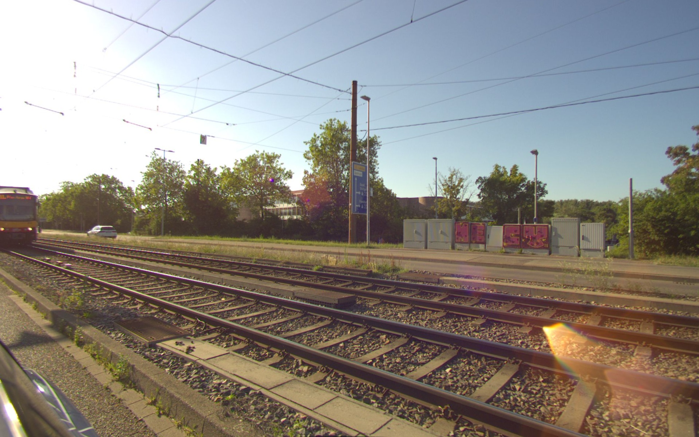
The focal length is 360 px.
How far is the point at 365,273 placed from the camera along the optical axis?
10300 millimetres

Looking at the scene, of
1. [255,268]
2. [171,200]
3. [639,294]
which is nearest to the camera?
[639,294]

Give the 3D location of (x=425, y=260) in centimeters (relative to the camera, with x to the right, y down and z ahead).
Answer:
(343, 176, 1538)

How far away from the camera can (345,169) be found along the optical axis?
1650 inches

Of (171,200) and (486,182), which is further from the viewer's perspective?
(171,200)

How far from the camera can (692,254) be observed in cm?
1468

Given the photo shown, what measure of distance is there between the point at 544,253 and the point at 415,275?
961cm

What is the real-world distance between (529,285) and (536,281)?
2.57 ft

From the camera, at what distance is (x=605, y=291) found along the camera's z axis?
296 inches

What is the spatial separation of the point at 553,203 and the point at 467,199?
16.4m

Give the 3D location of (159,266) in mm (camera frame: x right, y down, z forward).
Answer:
(-6096, 1583, 11973)

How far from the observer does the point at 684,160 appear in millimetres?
28220

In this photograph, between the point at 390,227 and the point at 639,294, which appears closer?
the point at 639,294

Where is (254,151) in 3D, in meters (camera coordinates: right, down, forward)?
(-11.79, -8.43, 47.82)

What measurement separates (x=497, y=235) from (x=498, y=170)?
19944 millimetres

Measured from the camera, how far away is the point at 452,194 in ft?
156

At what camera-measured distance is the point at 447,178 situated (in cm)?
4775

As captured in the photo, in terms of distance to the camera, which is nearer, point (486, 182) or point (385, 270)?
point (385, 270)

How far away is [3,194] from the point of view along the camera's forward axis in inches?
878

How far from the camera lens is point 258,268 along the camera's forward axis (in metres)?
12.3

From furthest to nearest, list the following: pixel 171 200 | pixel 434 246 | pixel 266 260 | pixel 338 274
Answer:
pixel 171 200
pixel 434 246
pixel 266 260
pixel 338 274

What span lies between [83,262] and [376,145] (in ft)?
108

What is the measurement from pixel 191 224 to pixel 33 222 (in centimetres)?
3318
